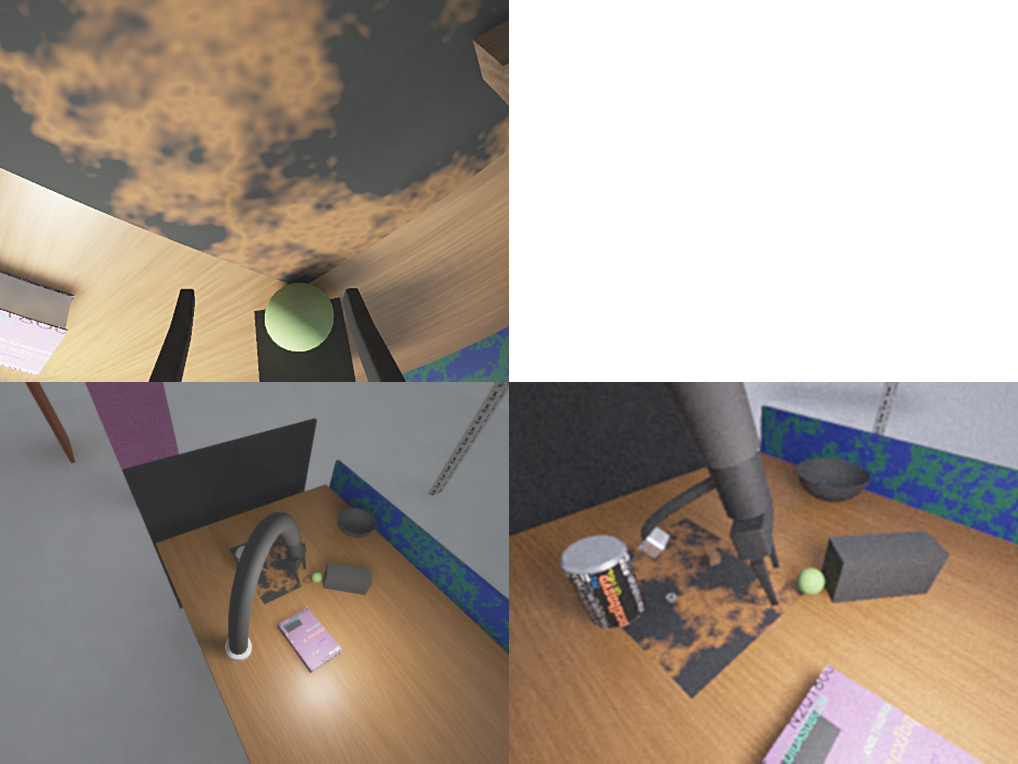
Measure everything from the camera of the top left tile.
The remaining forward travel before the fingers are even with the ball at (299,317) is 0.016 meters.
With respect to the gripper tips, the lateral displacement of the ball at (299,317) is 0.020 meters to the right.
